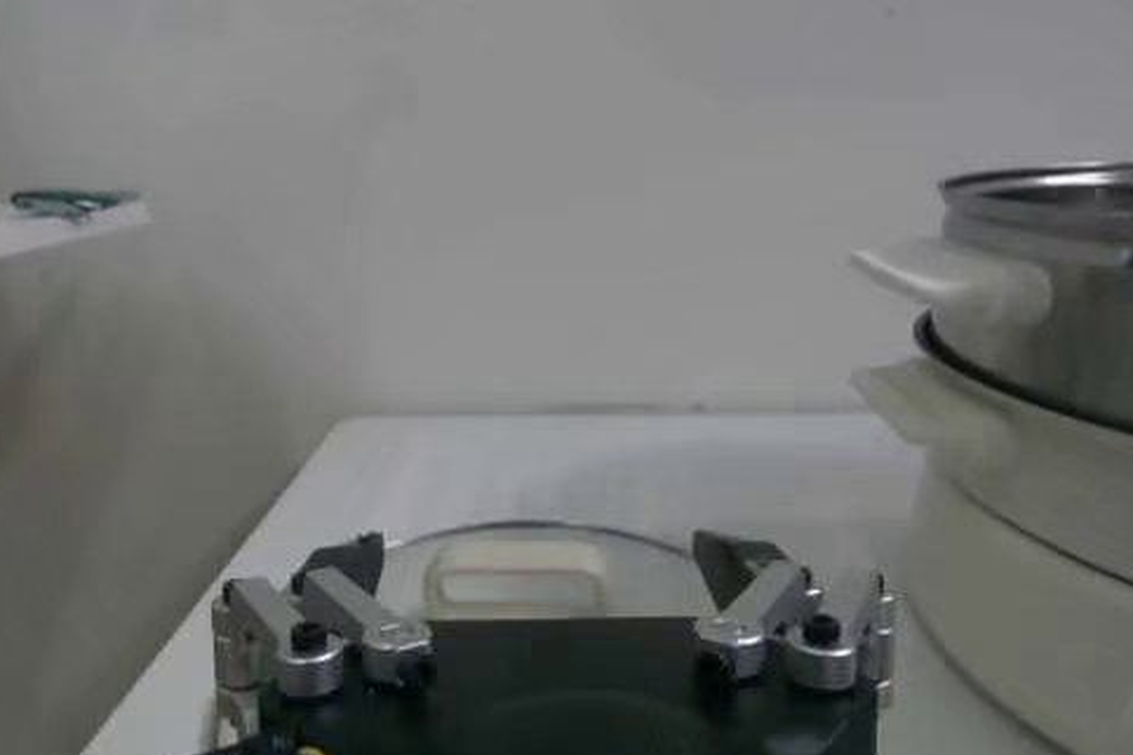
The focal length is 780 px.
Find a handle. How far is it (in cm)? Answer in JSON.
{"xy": [993, 290], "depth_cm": 29.1}
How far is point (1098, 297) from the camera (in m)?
0.27
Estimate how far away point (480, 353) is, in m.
0.69
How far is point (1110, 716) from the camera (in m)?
0.29
